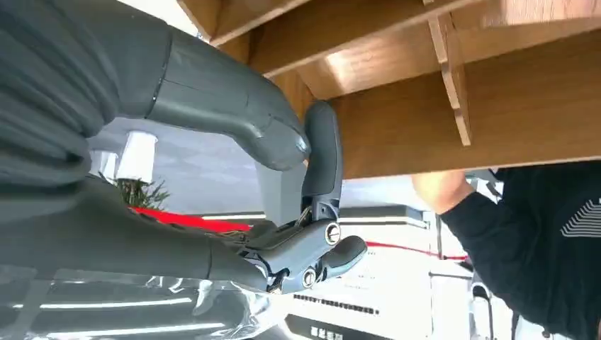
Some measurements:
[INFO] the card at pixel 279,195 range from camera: 129 centimeters.
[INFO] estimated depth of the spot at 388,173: 18 centimeters.
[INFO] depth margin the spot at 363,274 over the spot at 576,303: 465 centimeters.
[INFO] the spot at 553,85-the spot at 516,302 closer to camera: The spot at 553,85.
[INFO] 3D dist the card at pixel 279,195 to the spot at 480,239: 83 centimeters.
